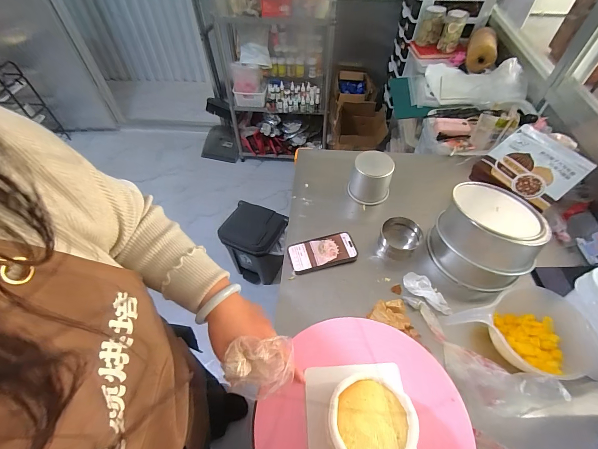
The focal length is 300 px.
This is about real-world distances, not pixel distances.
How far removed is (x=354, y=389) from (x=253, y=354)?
0.440 ft

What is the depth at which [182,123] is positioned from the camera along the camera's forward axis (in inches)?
83.02

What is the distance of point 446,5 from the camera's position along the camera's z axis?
1.248 metres

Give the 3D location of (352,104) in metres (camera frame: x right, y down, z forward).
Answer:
(0.280, -0.629, 1.590)

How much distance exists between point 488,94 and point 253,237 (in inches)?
38.72

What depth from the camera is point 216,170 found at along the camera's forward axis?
76.18 inches

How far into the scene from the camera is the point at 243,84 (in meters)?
1.587

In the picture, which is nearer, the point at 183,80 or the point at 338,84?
the point at 338,84

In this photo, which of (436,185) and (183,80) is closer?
(436,185)

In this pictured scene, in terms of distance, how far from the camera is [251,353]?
0.398 metres

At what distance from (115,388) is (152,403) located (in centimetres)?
4.5

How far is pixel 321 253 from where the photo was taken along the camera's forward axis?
0.709 meters

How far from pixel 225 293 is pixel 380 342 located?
0.257 m

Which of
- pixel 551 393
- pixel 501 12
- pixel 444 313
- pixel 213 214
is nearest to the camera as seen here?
pixel 551 393

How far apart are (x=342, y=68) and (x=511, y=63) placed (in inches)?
39.86

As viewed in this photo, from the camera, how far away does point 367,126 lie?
1651 millimetres

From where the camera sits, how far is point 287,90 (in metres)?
1.567

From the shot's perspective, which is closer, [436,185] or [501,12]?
[436,185]

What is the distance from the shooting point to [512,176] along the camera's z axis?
762 mm

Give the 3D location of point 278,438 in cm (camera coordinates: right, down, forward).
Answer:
(-2.8, 28.6, 40.8)

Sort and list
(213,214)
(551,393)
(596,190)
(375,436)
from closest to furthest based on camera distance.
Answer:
(375,436), (551,393), (596,190), (213,214)

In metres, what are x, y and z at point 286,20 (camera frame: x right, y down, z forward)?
(-0.059, -0.957, 1.414)

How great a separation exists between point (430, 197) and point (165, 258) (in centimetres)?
97.7
